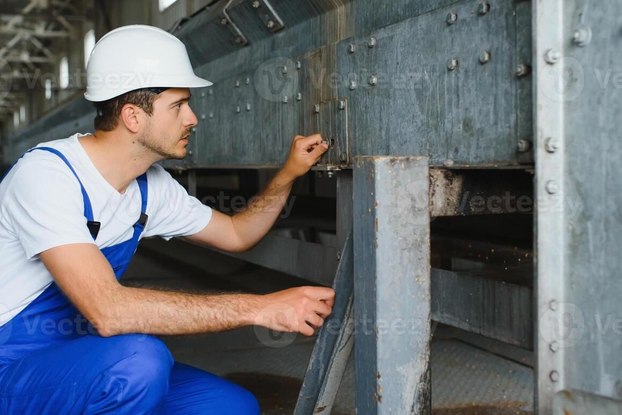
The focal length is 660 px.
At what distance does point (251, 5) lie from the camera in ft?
8.55

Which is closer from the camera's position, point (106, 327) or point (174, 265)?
point (106, 327)

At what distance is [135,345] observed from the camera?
1.71 m

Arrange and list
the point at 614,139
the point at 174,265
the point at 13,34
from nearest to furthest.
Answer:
the point at 614,139 → the point at 174,265 → the point at 13,34

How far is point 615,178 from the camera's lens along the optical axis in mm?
1132

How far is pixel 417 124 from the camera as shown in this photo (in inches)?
66.5

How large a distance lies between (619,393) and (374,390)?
54 centimetres

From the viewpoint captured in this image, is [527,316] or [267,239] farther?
[267,239]

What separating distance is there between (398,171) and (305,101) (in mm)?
858

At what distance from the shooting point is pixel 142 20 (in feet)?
31.6

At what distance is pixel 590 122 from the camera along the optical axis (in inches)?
46.3

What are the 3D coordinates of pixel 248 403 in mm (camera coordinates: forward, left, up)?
(2082, 198, -619)

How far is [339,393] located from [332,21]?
1530mm

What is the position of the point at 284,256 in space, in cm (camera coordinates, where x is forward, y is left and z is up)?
(247, 10, -18)

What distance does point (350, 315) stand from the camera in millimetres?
1662

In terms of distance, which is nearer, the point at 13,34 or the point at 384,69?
the point at 384,69

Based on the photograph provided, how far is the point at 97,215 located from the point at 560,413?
4.30 ft

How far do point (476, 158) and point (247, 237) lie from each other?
1.09 metres

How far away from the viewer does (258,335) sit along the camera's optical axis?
3.73 metres

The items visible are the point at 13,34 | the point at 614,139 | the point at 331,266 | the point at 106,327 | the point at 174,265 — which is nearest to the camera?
the point at 614,139

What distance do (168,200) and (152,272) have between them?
152 inches

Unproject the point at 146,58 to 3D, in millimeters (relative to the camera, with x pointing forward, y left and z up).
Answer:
(1940, 481, 435)

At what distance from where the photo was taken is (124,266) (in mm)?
2133
